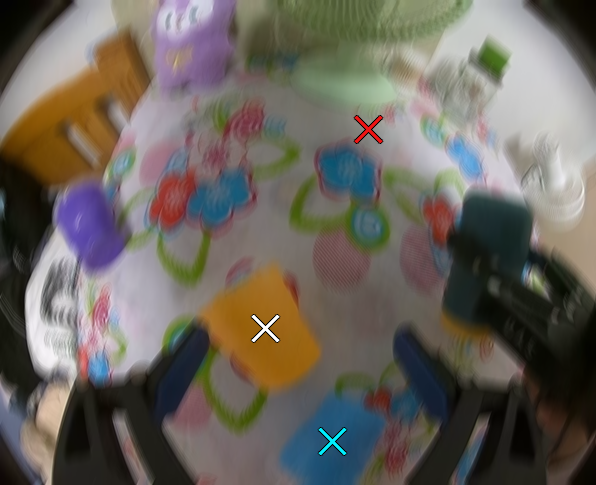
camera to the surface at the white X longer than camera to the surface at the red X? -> no
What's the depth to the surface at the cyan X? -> 11.5 cm
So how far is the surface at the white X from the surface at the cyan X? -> 9.0 cm
